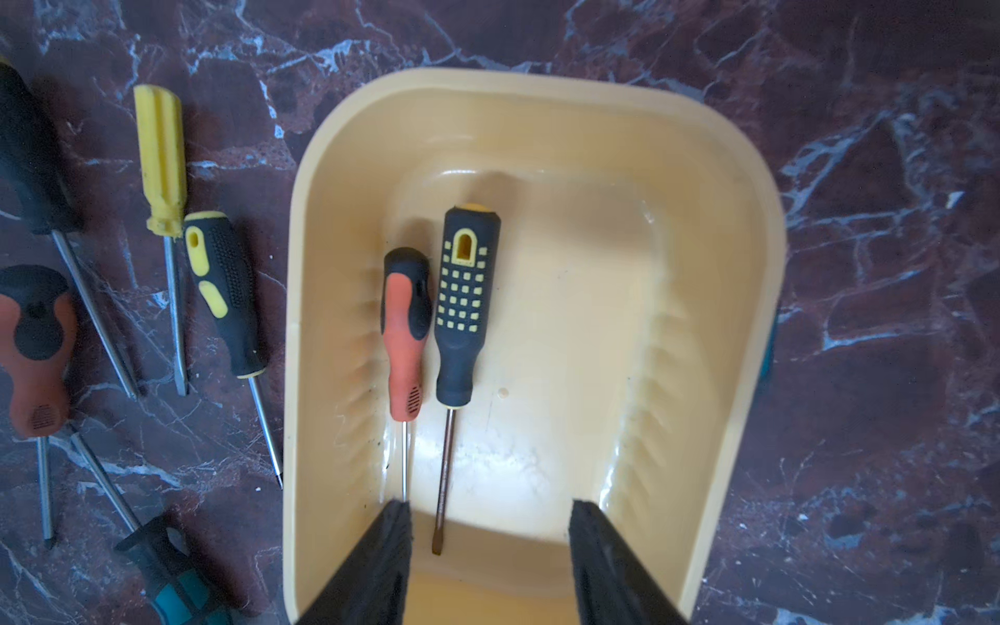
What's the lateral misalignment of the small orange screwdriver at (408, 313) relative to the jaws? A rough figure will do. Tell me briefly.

Just about 4 cm to the left.

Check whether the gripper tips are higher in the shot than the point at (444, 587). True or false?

True.

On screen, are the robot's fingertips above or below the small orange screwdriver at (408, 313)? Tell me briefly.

The robot's fingertips appear below the small orange screwdriver at (408, 313) in the picture.

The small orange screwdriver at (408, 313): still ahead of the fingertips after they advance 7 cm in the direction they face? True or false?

true

